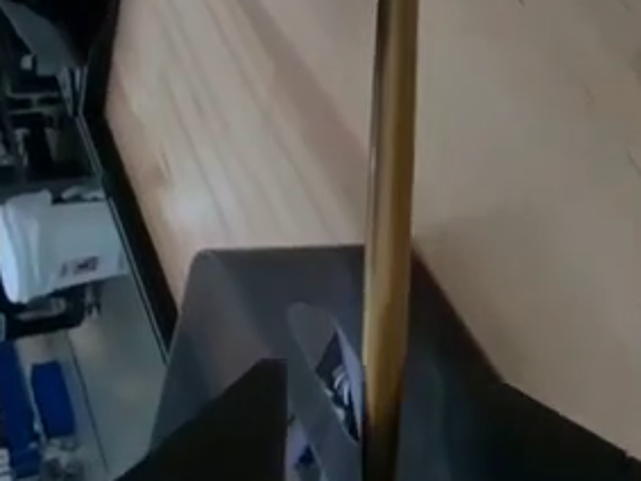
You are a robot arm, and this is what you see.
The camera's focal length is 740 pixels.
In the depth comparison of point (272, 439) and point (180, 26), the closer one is point (272, 439).
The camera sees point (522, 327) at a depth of 25.0 centimetres.
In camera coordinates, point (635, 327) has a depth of 21.2 centimetres.
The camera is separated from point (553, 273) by 23.6 centimetres.
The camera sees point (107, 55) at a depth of 61.5 centimetres.
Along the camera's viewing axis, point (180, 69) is 48.4 centimetres out.
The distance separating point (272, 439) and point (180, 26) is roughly 43.1 centimetres.
